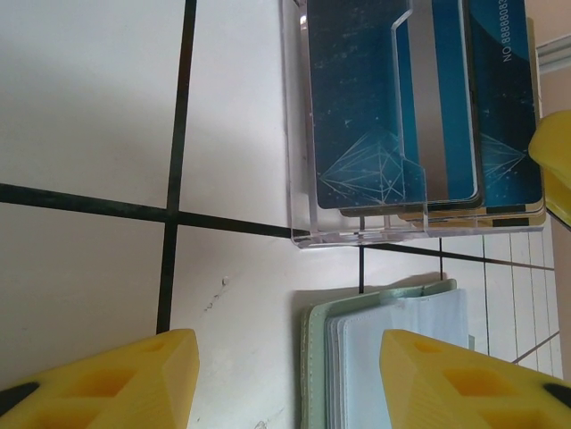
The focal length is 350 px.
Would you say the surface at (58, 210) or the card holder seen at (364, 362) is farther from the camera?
card holder seen at (364, 362)

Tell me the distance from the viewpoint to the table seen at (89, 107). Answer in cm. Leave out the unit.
8.8

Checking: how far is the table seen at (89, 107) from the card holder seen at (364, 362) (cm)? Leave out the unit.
13.5

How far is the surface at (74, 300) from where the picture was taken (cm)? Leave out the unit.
8.2

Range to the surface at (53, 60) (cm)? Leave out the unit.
8.3

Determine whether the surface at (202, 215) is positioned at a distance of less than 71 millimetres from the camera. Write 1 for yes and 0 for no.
0

